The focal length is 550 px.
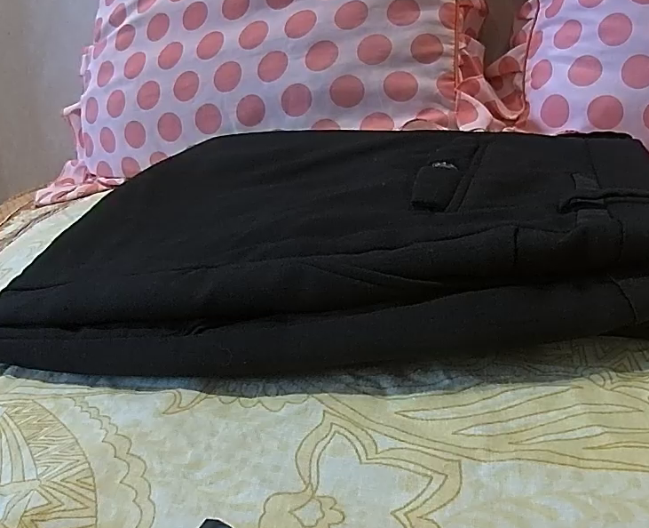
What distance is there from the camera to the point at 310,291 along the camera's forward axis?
0.170m

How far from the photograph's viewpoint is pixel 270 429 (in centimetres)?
15.3

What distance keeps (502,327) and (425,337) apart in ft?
0.073

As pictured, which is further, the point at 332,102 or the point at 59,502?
the point at 332,102

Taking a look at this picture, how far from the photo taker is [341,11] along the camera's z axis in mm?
451

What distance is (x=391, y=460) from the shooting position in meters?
0.132

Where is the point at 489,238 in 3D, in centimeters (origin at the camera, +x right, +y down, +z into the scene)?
(4.9, -0.8, 15.9)

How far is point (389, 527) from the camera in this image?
0.112 m

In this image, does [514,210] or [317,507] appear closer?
[317,507]

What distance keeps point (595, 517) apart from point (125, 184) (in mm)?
335

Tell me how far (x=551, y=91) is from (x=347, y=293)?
0.340 meters

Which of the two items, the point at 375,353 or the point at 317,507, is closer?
the point at 317,507

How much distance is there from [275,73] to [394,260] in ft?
1.161

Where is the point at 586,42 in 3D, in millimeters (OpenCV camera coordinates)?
(196, -191, 386)

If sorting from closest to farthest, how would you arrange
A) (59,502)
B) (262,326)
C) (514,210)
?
1. (59,502)
2. (262,326)
3. (514,210)

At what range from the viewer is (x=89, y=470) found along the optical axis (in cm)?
14.7

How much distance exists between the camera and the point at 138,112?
1.705ft

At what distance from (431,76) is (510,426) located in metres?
0.373

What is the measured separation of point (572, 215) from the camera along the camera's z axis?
18.3 cm

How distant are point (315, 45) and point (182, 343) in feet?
1.153

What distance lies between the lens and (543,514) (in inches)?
4.16

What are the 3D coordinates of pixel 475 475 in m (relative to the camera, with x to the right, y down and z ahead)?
(0.036, 0.051, 0.122)

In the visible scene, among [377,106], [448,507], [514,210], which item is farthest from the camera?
[377,106]
